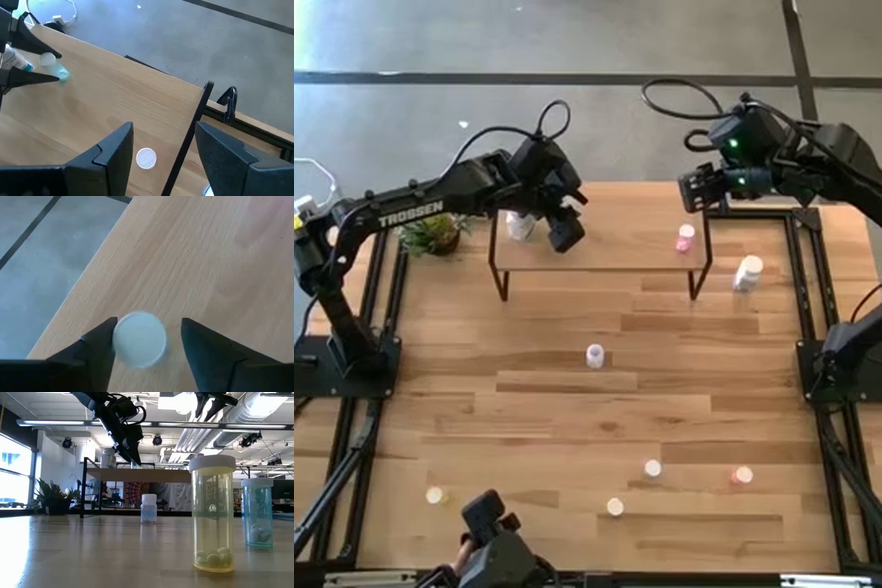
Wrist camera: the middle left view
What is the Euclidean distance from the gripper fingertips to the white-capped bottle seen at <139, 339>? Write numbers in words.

Three centimetres.

